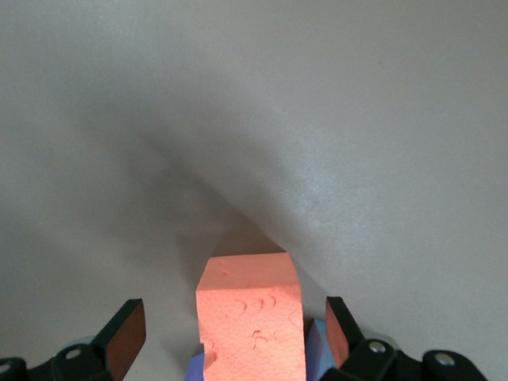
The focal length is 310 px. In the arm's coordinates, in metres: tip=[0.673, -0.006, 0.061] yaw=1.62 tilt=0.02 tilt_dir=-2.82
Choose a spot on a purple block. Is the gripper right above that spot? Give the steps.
Purple block: at (319, 349)
Spot straight below the gripper: (236, 299)
Error right in the image ~ 0.052 m
Error up in the image ~ -0.048 m
Image right, in the arm's axes = (cos(yaw), sin(yaw)) = (cos(1.62), sin(1.62)) = (-0.049, 0.999)
Image up, in the arm's axes = (-sin(yaw), cos(yaw)) = (-0.999, -0.049)
Move = error right * image right + error up * image up = 0.052 * (-0.049, 0.999) + (-0.048) * (-0.999, -0.049) = (0.045, 0.054) m
Target = tip + move = (0.673, -0.006) + (0.045, 0.054) = (0.718, 0.048) m
Distance to move = sqrt(0.045**2 + 0.054**2) = 0.070 m
Lined up (within 0.02 m)? 0.070 >= 0.02, so no
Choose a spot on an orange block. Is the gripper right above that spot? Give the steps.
Orange block: at (250, 309)
Spot straight below the gripper: (236, 299)
Error right in the image ~ 0.008 m
Error up in the image ~ -0.006 m
Image right, in the arm's axes = (cos(yaw), sin(yaw)) = (cos(1.62), sin(1.62)) = (-0.049, 0.999)
Image up, in the arm's axes = (-sin(yaw), cos(yaw)) = (-0.999, -0.049)
Move = error right * image right + error up * image up = 0.008 * (-0.049, 0.999) + (-0.006) * (-0.999, -0.049) = (0.006, 0.008) m
Target = tip + move = (0.673, -0.006) + (0.006, 0.008) = (0.679, 0.002) m
Distance to move = sqrt(0.006**2 + 0.008**2) = 0.010 m
Lined up (within 0.02 m)? 0.010 < 0.02, so yes
